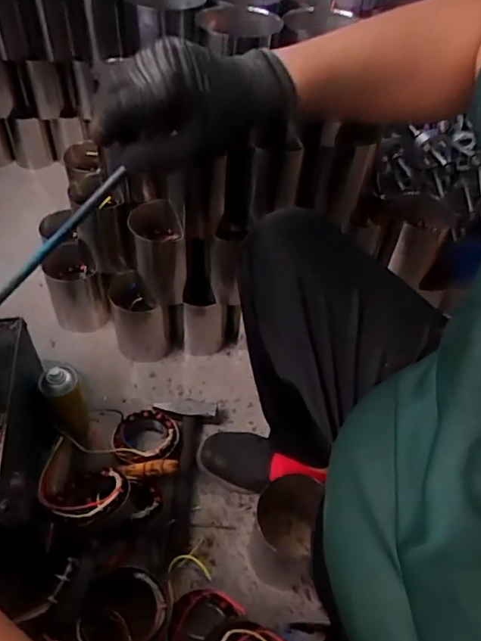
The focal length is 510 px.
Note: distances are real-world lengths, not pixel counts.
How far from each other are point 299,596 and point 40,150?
55.47 inches

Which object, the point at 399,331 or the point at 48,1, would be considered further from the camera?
the point at 48,1

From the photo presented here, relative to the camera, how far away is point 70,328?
112.5cm

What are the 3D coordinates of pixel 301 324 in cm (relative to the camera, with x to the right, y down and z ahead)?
(7.2, 0.4, 59.9)

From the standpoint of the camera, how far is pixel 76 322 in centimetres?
112.6

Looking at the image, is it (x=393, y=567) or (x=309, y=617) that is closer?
(x=393, y=567)

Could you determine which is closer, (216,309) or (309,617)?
(309,617)

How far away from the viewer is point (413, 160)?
1.128 meters

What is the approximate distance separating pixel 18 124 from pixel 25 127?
19 mm

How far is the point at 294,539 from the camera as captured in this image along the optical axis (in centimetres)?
84.1

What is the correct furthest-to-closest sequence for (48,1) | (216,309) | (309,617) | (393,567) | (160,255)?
(48,1), (216,309), (160,255), (309,617), (393,567)

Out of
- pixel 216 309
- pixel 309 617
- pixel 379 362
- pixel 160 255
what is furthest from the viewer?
pixel 216 309

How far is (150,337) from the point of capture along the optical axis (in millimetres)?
1068

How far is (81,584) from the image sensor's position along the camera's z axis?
685 mm

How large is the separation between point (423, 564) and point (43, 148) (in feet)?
5.198

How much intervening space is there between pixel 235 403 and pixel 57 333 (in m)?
0.424

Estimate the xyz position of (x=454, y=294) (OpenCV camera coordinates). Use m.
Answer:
(0.443, -0.055, 1.054)

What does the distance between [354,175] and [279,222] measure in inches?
10.90

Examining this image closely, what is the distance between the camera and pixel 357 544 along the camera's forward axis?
0.387 metres

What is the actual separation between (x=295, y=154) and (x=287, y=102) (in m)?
0.390

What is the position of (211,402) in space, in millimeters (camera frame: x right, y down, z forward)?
(-58, 166, 1023)

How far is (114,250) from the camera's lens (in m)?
1.027

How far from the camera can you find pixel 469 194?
3.538 ft
